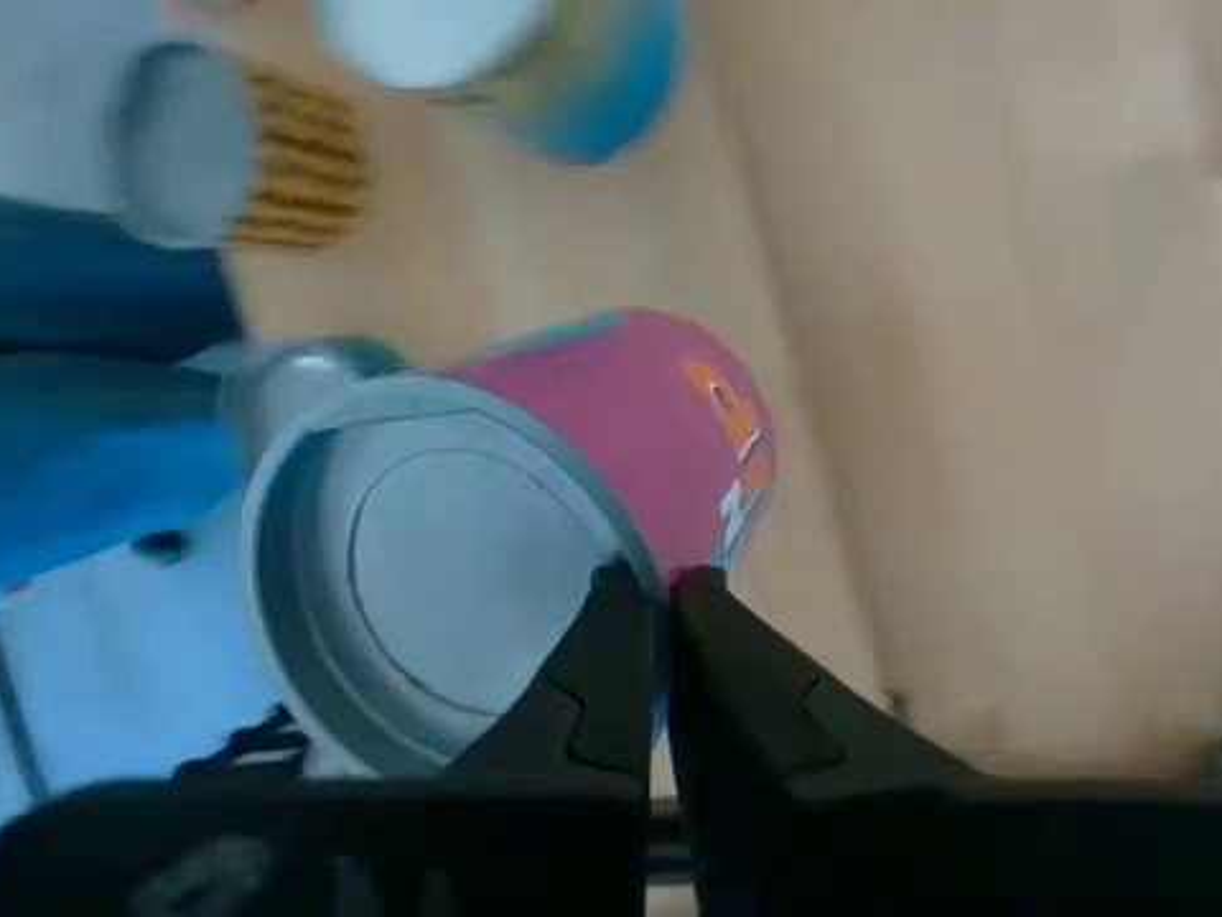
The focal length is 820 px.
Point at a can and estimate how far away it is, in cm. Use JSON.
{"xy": [462, 482], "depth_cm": 11.4}
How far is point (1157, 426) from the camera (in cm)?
26.3
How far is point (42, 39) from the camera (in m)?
1.348
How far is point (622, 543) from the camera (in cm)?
9.7
